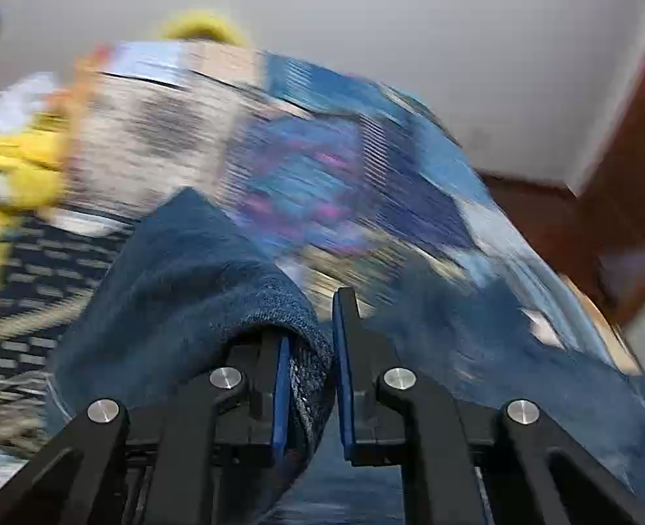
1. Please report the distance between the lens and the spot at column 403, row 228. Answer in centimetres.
52.3 cm
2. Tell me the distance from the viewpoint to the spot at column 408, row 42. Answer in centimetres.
130.0 cm
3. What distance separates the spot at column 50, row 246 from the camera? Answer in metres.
0.327 m
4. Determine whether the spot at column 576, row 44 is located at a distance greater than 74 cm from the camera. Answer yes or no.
Yes
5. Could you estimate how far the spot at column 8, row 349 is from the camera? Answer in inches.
9.8 in
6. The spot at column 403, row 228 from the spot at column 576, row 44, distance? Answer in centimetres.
165.0 cm
